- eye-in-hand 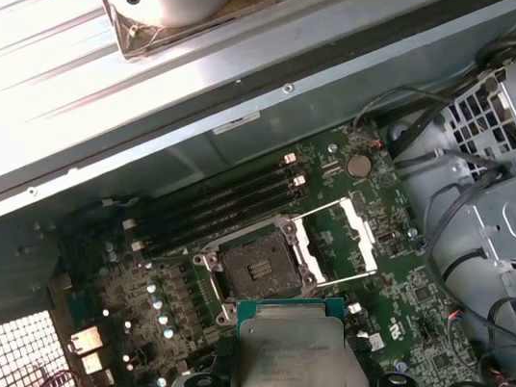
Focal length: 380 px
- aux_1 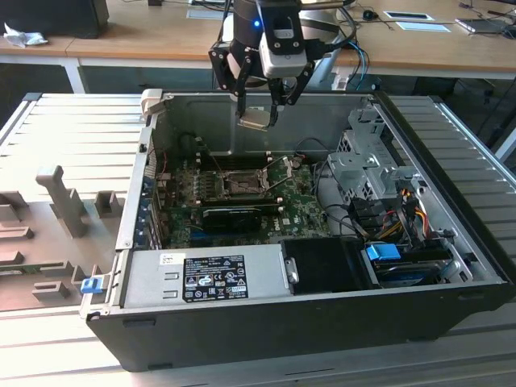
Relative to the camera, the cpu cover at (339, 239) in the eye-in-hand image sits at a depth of 329 millimeters.
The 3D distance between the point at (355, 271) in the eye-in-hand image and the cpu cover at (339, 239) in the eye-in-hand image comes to 30 millimeters.
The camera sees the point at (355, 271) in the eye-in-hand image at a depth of 326 millimeters.
